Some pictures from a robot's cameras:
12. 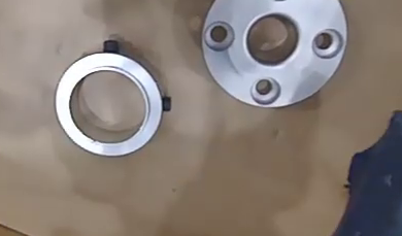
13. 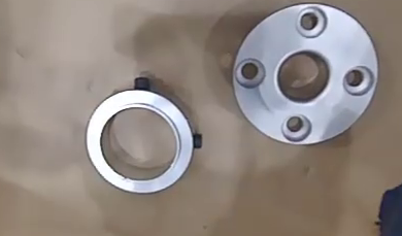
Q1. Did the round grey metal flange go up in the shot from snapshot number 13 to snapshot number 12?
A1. yes

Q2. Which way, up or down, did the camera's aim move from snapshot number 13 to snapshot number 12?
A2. down

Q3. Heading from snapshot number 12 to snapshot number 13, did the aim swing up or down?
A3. up

